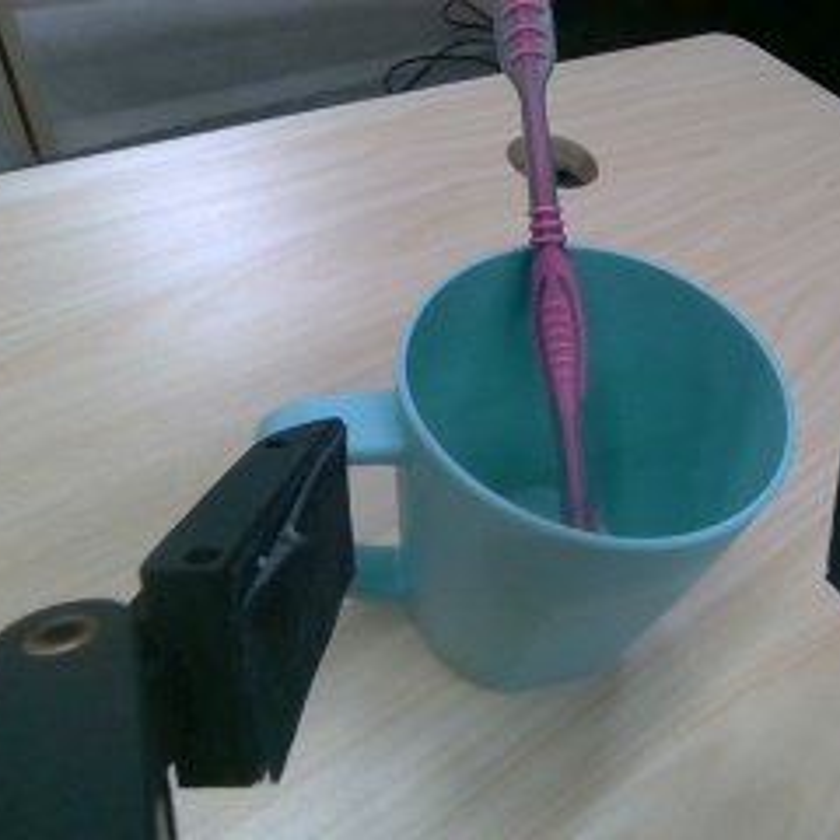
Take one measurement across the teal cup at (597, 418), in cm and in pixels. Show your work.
True size ≈ 12.2 cm
Edges: (365, 598), (734, 314)
Size in pixels = √((734 − 365)² + (598 − 314)²) = 466 px
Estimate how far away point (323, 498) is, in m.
0.090
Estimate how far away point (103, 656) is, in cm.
6.2
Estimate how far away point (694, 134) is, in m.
0.448
